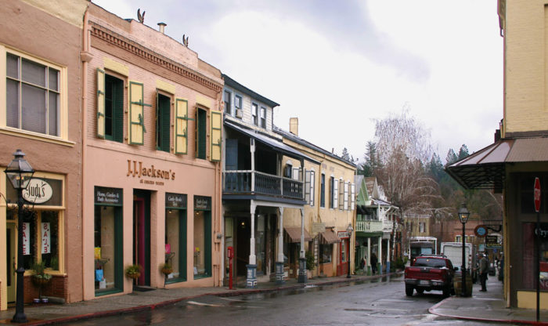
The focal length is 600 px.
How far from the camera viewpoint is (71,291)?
51.4ft

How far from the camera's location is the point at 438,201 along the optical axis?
69250mm

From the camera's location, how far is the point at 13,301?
14422 millimetres

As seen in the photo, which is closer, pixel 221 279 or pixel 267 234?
pixel 221 279

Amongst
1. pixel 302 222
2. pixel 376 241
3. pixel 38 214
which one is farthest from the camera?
pixel 376 241

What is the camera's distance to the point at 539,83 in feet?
50.0

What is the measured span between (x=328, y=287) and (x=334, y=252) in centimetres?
1228

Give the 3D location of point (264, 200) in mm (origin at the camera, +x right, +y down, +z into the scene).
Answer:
(-410, 1558, 25281)

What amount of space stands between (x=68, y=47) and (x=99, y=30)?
1656 millimetres

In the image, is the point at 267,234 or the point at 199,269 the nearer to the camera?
the point at 199,269

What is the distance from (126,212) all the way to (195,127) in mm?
5494

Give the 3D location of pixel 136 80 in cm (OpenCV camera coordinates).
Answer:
(-443, -266, 1944)

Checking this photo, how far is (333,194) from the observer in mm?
39719

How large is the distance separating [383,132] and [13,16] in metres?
45.5

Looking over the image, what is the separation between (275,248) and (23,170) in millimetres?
19944

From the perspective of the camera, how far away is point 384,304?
18.9 meters

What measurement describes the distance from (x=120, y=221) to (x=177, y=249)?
409cm

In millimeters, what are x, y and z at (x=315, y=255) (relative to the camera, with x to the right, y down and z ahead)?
(2556, 5661, 36812)

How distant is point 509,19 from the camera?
15.5 metres

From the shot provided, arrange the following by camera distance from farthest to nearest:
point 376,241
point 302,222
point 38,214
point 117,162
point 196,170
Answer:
point 376,241 → point 302,222 → point 196,170 → point 117,162 → point 38,214

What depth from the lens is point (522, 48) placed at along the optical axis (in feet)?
50.6

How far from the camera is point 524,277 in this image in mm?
15133

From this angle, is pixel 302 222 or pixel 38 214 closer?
pixel 38 214
